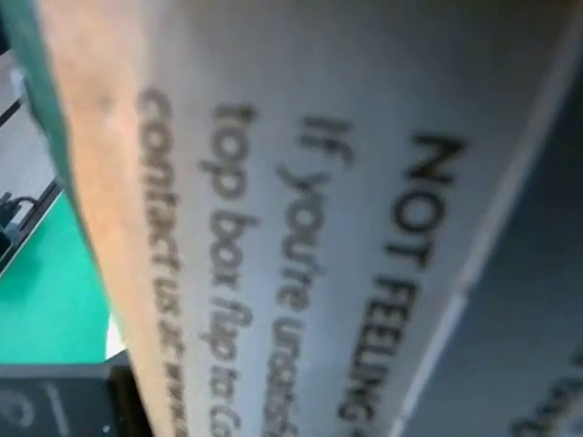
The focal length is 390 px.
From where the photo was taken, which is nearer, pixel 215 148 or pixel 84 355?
pixel 215 148

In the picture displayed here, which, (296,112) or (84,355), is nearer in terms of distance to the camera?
(296,112)

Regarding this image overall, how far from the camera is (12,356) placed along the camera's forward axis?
0.334 meters

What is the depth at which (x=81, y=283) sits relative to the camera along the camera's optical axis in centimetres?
38.0

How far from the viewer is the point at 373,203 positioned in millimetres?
43

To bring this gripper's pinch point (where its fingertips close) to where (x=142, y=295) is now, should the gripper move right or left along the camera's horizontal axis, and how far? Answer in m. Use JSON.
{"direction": "left", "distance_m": 0.027}

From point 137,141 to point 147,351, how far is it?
0.031 metres

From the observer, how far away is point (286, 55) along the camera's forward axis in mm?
39

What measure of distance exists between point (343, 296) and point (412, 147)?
0.76 inches

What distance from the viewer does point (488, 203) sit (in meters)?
0.042

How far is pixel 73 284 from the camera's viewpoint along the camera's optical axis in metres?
0.380

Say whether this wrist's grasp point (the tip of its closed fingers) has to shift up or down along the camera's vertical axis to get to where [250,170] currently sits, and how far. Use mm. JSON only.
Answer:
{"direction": "up", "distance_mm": 25}

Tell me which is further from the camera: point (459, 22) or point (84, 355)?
point (84, 355)

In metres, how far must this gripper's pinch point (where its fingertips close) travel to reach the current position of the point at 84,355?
0.305

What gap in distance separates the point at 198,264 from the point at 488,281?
0.034m

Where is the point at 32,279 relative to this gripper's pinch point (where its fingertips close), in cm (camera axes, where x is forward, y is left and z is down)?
(27.7, 27.0, 4.3)

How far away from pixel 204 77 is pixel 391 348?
0.039m

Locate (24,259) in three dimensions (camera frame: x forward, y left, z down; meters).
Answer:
(0.406, 0.285, 0.043)

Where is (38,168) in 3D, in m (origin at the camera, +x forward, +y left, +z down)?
(2.008, 1.334, -0.265)

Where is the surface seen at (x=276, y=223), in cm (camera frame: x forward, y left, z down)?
(4.6, 0.2, 0.1)

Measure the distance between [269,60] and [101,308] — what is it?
0.377 m

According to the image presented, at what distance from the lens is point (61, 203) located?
45.8 cm

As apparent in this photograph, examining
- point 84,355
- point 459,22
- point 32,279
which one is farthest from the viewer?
point 32,279

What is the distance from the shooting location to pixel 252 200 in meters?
0.046

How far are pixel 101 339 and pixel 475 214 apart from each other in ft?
1.203

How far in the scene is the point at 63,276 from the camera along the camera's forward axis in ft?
1.271

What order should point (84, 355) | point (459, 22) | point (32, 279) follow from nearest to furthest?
point (459, 22) < point (84, 355) < point (32, 279)
